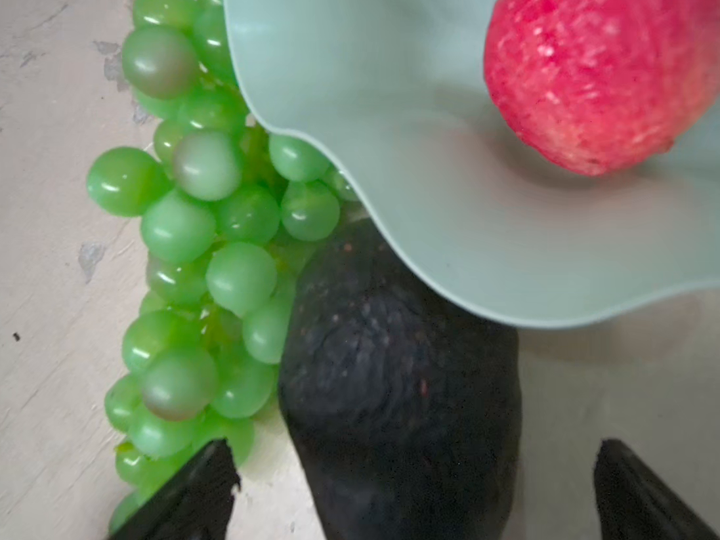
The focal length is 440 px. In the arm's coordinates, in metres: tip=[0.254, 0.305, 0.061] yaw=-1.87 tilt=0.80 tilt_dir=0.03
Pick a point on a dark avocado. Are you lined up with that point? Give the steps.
Dark avocado: pixel (397, 390)
Spot straight below the gripper: (409, 473)
Gap right in the image ≈ -0.001 m
Gap up in the image ≈ 0.016 m
Image right, in the arm's axes = (cos(yaw), sin(yaw)) = (cos(-1.87), sin(-1.87)) = (-0.295, -0.956)
Image up, in the arm's axes = (-sin(yaw), cos(yaw)) = (0.956, -0.295)
Move = gap right * image right + gap up * image up = -0.001 * (-0.295, -0.956) + 0.016 * (0.956, -0.295) = (0.016, -0.004) m
Goal = tip + move = (0.254, 0.305) + (0.016, -0.004) = (0.270, 0.301) m
Length of the move = sqrt(0.016^2 + (-0.004)^2) = 0.016 m
Lined up (within 0.02 m)? 0.016 < 0.02, so yes
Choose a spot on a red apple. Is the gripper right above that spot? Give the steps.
Red apple: pixel (607, 56)
Spot straight below the gripper: (409, 473)
Gap right in the image ≈ 0.048 m
Gap up in the image ≈ 0.079 m
Image right, in the arm's axes = (cos(yaw), sin(yaw)) = (cos(-1.87), sin(-1.87)) = (-0.295, -0.956)
Image up, in the arm's axes = (-sin(yaw), cos(yaw)) = (0.956, -0.295)
Move = gap right * image right + gap up * image up = 0.048 * (-0.295, -0.956) + 0.079 * (0.956, -0.295) = (0.061, -0.069) m
Goal = tip + move = (0.254, 0.305) + (0.061, -0.069) = (0.315, 0.236) m
Length of the move = sqrt(0.061^2 + (-0.069)^2) = 0.092 m
Lined up (within 0.02 m)? 0.092 >= 0.02, so no
